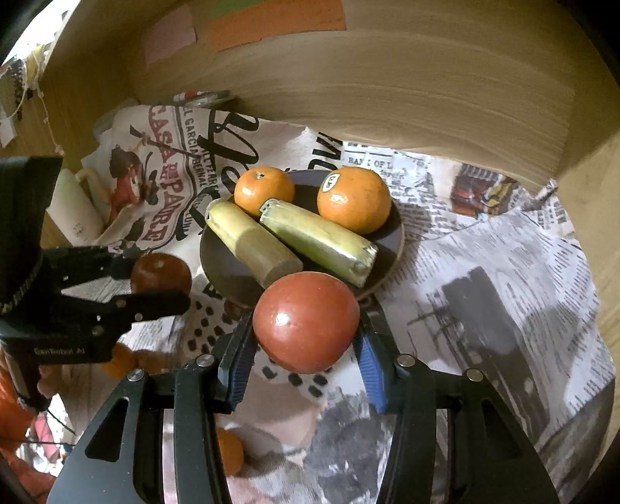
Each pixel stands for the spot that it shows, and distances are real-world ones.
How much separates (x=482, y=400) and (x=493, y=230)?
10.12 inches

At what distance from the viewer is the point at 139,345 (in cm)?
16.9

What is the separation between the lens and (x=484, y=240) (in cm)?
21.4

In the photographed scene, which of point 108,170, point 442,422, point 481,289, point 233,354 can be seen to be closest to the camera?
point 233,354

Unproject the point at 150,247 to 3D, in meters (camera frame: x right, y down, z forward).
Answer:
(-0.196, -0.012, 0.261)

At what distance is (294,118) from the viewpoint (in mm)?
315

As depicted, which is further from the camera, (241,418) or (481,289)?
(481,289)

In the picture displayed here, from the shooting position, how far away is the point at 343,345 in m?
0.092

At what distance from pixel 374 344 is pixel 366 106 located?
296 millimetres

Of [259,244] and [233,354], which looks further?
[259,244]

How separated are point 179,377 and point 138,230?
0.306 meters

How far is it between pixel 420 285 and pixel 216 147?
11.36 inches

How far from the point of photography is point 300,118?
1.024ft

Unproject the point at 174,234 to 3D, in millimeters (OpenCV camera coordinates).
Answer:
(-161, -28, 269)

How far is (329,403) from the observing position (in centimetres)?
13.3

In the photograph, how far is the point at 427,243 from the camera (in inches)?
8.42

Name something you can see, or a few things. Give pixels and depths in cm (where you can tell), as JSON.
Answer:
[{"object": "dark plate", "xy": [221, 268], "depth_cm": 20.3}, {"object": "white cylinder", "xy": [74, 211]}, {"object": "brighter red tomato", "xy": [306, 322], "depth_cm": 8.7}, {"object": "wooden wall", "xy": [388, 78], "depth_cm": 22.0}]

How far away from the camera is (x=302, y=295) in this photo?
94 millimetres
